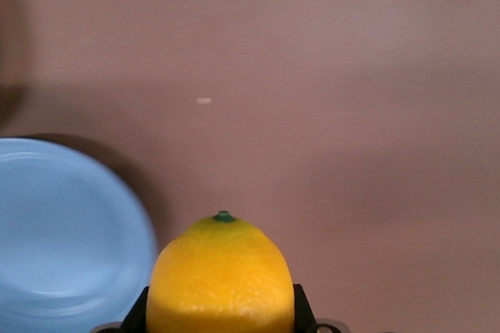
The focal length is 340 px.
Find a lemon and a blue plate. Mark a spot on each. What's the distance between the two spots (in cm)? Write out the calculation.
Lemon: at (220, 305), depth ≈ 11.6 cm
Blue plate: at (60, 240), depth ≈ 30.1 cm
Gap across the image ≈ 15.8 cm
Depth gap = 30.1 − 11.6 = 18.5 cm
Distance = √(gap across the image² + depth gap²) = √(15.8² + 18.5²) = 24.3 cm
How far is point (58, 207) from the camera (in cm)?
29.0
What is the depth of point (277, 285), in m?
0.13
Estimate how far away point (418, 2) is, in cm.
27.4
